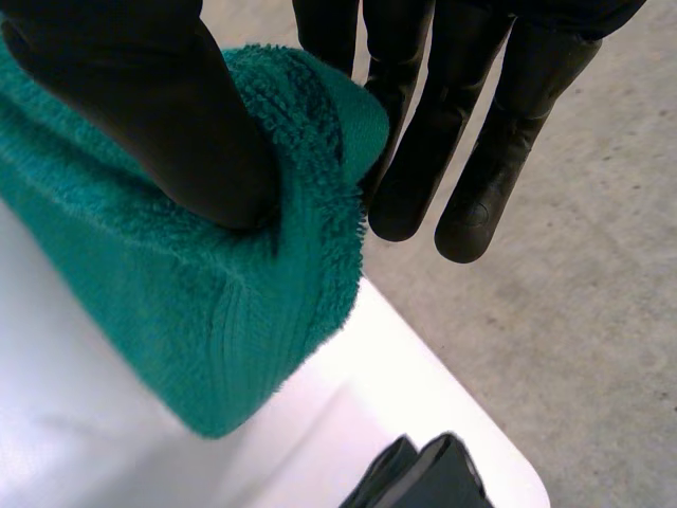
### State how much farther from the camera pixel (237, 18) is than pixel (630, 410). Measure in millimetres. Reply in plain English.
About 188mm further away.

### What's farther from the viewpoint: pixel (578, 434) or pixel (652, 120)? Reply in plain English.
Pixel (578, 434) is the farther one.

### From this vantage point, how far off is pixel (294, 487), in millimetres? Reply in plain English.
Close to 327mm.

